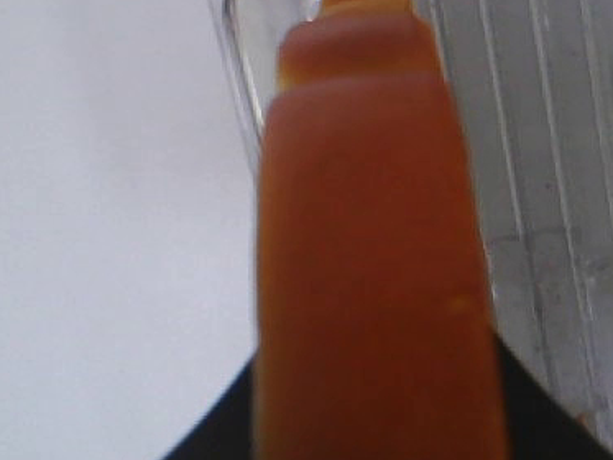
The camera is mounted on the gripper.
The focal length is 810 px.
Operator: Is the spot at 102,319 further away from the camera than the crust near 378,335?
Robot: Yes.
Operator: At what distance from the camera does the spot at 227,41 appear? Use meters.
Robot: 0.185 m.
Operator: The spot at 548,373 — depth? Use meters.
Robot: 0.202 m.
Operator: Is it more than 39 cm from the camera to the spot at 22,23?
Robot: No.
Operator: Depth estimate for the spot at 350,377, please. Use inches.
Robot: 2.5 in.
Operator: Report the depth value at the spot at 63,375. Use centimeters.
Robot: 21.6 cm.
